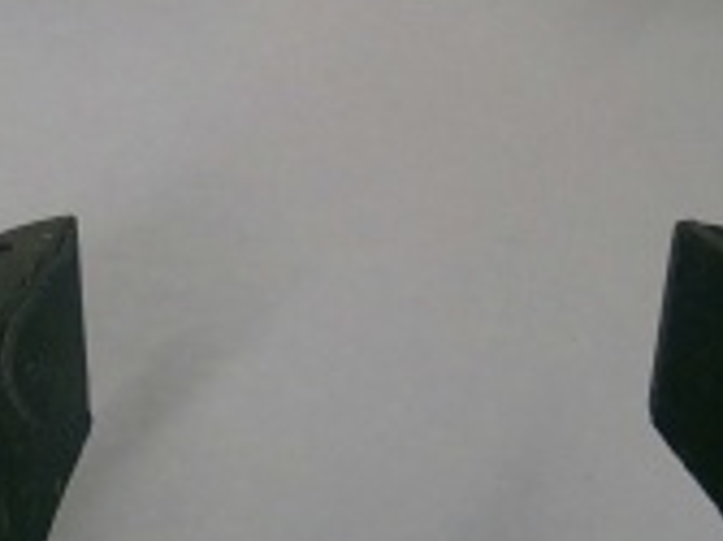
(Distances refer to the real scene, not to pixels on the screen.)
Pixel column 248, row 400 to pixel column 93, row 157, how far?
5.2 centimeters

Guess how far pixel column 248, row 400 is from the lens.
16.2 centimeters

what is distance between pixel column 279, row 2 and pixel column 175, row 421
10.0 centimeters

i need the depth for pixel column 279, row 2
20.5 centimeters

